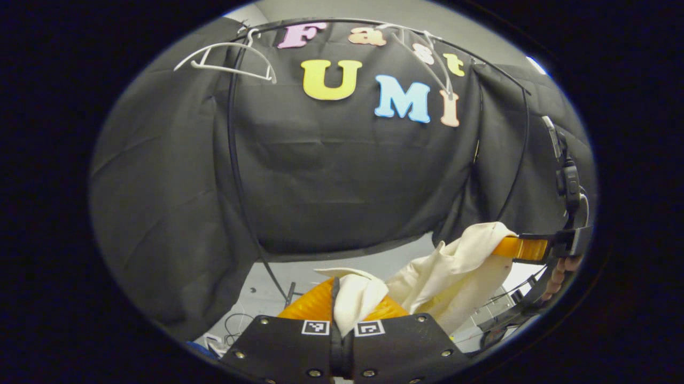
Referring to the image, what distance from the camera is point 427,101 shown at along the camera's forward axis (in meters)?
0.805

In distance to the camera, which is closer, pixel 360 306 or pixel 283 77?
pixel 360 306

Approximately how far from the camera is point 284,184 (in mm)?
898

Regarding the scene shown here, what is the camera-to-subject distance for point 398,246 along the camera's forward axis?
117.8cm

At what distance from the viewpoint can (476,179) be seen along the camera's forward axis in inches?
37.22

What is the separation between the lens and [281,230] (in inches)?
40.38

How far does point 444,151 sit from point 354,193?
68.4 centimetres

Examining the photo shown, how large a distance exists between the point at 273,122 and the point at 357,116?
44.2 centimetres

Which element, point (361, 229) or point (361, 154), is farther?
point (361, 229)

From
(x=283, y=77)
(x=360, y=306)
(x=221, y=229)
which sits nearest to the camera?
(x=360, y=306)

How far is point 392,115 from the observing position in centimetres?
82.7

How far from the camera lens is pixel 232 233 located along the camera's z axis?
0.956 meters

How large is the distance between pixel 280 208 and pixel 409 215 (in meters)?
0.862

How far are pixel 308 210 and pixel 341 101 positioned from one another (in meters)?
0.723

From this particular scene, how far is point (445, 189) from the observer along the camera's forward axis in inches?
42.49

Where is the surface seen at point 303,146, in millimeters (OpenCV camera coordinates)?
(-193, -285, 832)

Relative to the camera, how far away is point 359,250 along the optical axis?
3.795ft

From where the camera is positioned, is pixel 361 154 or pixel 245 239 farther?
pixel 245 239

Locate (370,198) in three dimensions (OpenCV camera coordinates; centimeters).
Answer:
(17.4, 2.1, 100.8)

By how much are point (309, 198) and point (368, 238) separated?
0.538m

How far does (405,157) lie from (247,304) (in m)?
1.451

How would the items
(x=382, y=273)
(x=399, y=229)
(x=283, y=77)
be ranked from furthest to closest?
(x=399, y=229), (x=382, y=273), (x=283, y=77)

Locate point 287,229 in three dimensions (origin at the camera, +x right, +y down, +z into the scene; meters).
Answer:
(-0.341, 0.246, 1.029)
